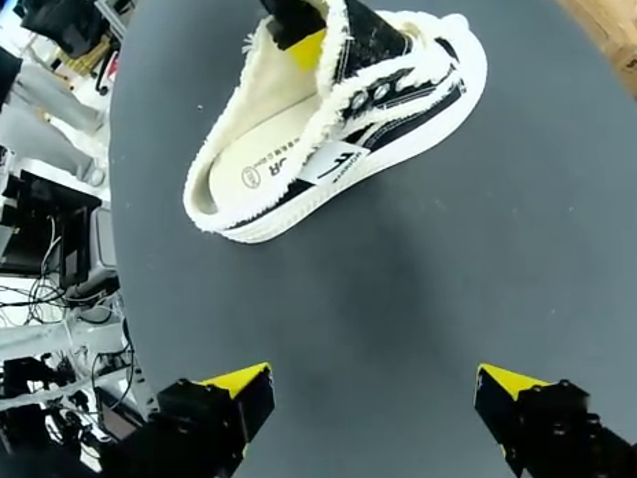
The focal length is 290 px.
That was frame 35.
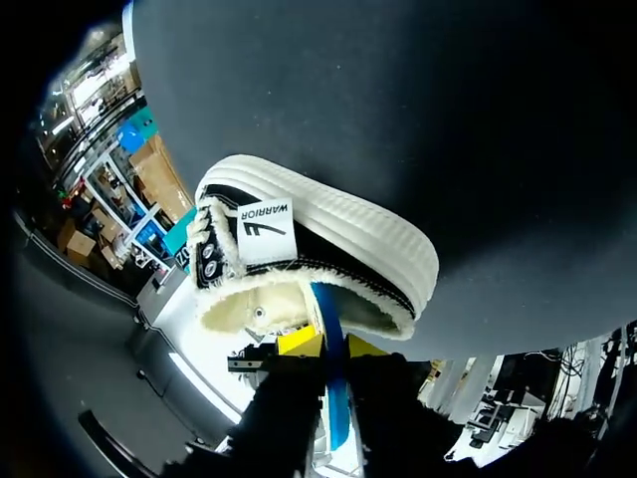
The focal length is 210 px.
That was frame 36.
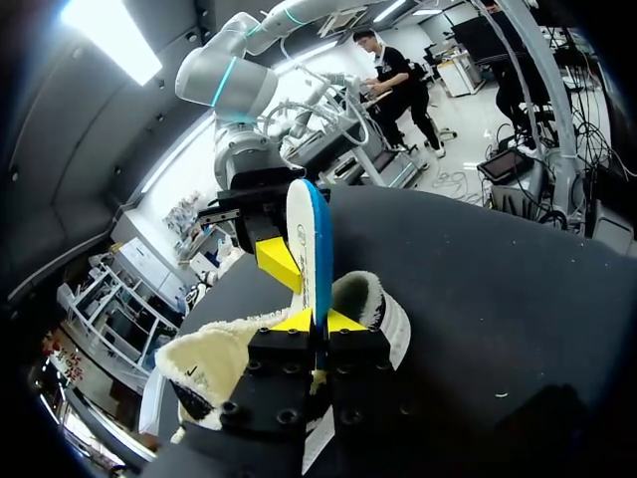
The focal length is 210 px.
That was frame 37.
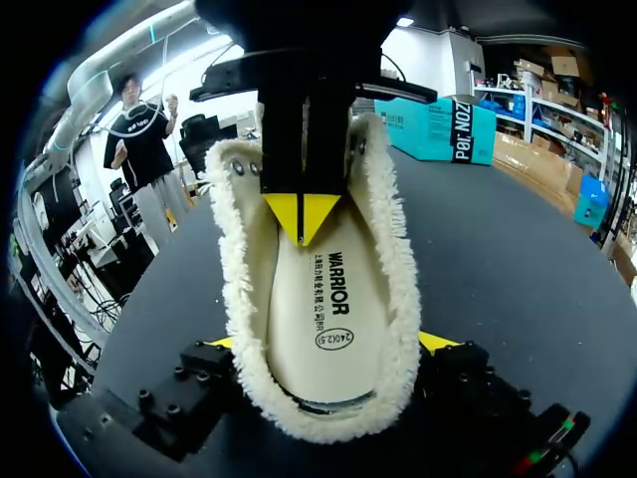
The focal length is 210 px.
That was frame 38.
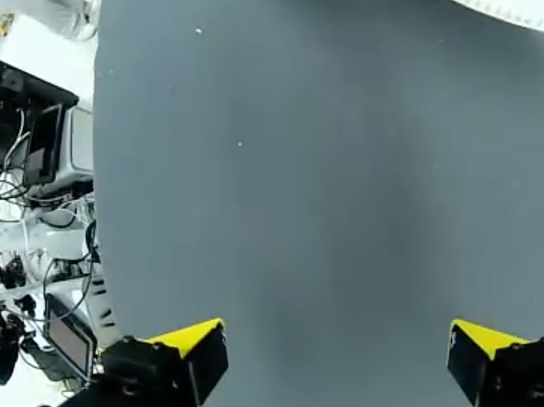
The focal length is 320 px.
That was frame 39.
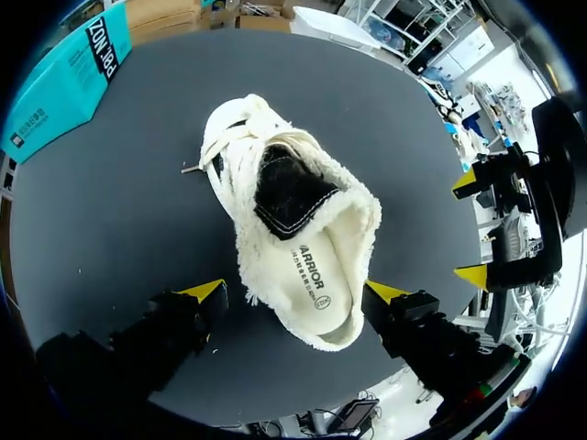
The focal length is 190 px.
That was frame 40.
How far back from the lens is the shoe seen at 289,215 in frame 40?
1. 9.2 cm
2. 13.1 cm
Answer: 1
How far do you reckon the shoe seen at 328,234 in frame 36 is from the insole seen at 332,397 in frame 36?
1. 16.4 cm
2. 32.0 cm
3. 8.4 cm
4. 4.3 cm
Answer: 3
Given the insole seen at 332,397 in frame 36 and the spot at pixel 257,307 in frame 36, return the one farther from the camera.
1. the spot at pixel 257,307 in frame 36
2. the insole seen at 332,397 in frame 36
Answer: 1
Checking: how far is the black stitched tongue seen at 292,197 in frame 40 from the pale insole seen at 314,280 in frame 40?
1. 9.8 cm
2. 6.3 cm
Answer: 1
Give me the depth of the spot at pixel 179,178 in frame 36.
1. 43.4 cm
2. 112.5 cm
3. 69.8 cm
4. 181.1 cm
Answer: 1
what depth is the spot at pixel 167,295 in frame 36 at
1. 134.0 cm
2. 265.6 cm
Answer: 2
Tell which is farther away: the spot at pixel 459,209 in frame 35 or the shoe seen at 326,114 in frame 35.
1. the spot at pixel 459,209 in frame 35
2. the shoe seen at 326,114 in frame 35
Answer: 1
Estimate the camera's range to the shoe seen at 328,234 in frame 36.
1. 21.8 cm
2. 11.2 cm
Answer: 2
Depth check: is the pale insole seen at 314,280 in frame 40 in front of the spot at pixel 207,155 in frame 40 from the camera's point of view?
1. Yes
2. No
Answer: 2
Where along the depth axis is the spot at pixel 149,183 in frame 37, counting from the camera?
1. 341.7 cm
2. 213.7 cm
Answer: 1
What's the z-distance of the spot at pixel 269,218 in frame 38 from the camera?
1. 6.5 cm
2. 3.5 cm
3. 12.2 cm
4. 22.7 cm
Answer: 3
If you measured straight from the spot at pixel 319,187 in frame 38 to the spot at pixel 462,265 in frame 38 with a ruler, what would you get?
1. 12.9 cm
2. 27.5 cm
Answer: 1
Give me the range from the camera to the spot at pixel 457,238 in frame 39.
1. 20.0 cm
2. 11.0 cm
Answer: 1
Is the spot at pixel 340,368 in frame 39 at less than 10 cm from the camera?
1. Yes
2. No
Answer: 2
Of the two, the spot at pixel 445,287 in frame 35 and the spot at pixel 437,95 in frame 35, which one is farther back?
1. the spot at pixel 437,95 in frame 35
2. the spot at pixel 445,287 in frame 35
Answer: 2
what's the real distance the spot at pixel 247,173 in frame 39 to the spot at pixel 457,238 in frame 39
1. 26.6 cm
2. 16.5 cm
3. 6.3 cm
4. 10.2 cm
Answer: 2
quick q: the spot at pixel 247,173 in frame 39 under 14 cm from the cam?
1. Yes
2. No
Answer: 2
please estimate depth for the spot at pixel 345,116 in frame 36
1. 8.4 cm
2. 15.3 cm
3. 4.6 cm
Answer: 1
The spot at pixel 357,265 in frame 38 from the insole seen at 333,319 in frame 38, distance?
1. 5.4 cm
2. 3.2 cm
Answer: 2
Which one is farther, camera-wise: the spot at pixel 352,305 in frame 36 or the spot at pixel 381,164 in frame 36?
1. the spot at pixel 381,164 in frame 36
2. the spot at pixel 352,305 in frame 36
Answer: 2
